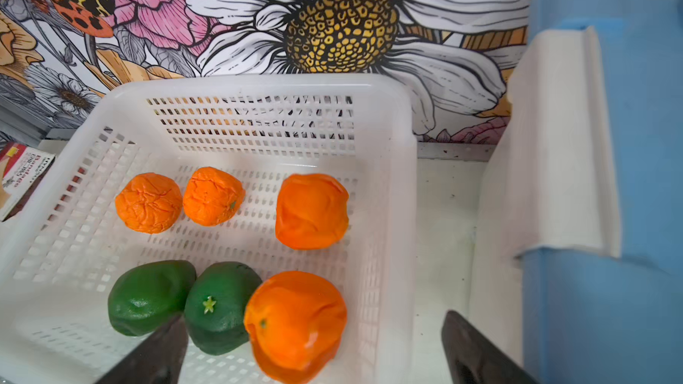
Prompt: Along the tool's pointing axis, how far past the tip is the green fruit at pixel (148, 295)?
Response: The green fruit at pixel (148, 295): 0.094 m.

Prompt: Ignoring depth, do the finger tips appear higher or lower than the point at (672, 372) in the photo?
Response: The finger tips are higher in the photo.

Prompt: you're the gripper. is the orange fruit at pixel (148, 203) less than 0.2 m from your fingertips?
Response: no

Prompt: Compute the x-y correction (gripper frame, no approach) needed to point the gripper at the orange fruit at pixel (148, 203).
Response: The in-plane displacement from the gripper axis to the orange fruit at pixel (148, 203) amounts to 0.185 m to the left and 0.064 m down.

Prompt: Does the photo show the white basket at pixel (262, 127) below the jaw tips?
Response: No.

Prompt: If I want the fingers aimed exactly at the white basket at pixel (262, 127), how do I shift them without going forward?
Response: The move is 0.062 m to the left and 0.002 m up.

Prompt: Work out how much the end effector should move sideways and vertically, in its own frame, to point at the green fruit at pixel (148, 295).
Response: To line the gripper up with the green fruit at pixel (148, 295) in its own frame, it should move 0.146 m to the left and 0.100 m down.

